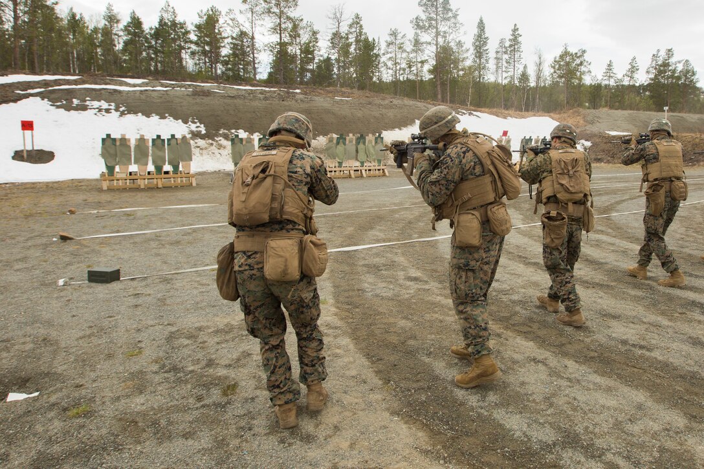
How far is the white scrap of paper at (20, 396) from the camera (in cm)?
328.5
